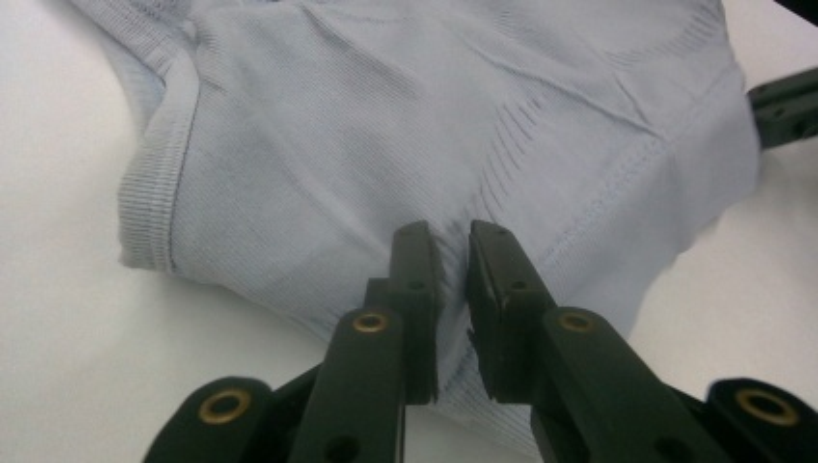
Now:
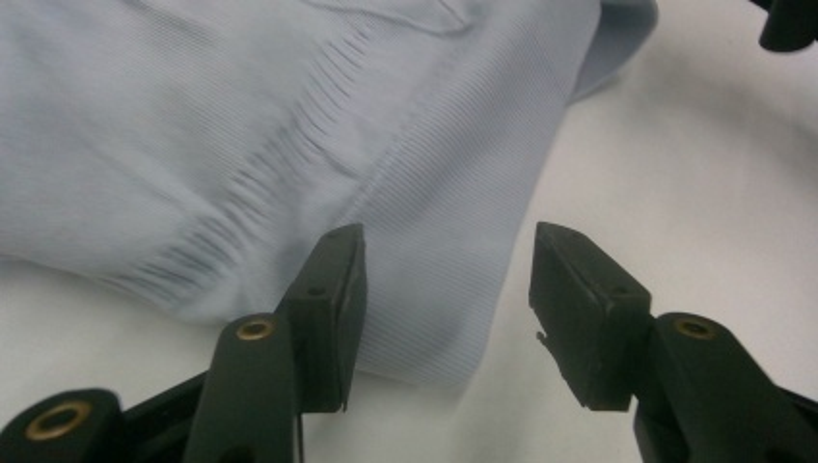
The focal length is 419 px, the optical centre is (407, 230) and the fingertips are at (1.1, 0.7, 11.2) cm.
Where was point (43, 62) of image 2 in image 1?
[257, 95]
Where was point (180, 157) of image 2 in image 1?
[369, 204]
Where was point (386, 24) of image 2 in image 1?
[561, 96]
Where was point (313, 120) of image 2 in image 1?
[492, 188]
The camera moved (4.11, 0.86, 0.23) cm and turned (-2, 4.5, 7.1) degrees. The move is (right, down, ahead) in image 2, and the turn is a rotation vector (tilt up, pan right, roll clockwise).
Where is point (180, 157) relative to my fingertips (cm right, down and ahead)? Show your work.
Match in image 1: (369, 204)
Lens distortion: small
Corrected for the turn = (369, 204) rotated by (2, -4.5, -7.1) degrees = (332, 196)
Disparity in x = 332 - 180 = 152 px
Pixels from centre = 332 - 407 = -75 px
Depth = (focal length · move right - pixels from centre · move ahead) / disparity = (419 · 4.11 - (-75) · 0.23) / 152 = (1722.09 - (-17.25)) / 152 = 1739.34 / 152 = 11.4 cm
Right of the camera = (x - centre x) · depth / focal length = (180 - 407) · 11.4 / 419 = -6.2 cm
Down from the camera = (y - centre y) · depth / focal length = (157 - 230) · 11.4 / 419 = -2.0 cm
From the fingertips = (right, down, depth) - fingertips = (-6.2, -2.0, 11.4) - (1.1, 0.7, 11.2) = (-7.3, -2.7, 0.2) cm
Between the fingers? no
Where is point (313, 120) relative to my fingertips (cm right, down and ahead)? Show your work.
Match in image 1: (492, 188)
Lens distortion: small
Corrected for the turn = (492, 188) rotated by (2, -4.5, -7.1) degrees = (452, 166)
Disparity in x = 452 - 313 = 139 px
Pixels from centre = 452 - 407 = 45 px
Depth = (focal length · move right - pixels from centre · move ahead) / disparity = (419 · 4.11 - 45 · 0.23) / 139 = (1722.09 - 10.35) / 139 = 1711.74 / 139 = 12.3 cm
Right of the camera = (x - centre x) · depth / focal length = (313 - 407) · 12.3 / 419 = -2.8 cm
Down from the camera = (y - centre y) · depth / focal length = (120 - 230) · 12.3 / 419 = -3.2 cm
From the fingertips = (right, down, depth) - fingertips = (-2.8, -3.2, 12.3) - (1.1, 0.7, 11.2) = (-3.9, -3.9, 1.1) cm
Between the fingers? no
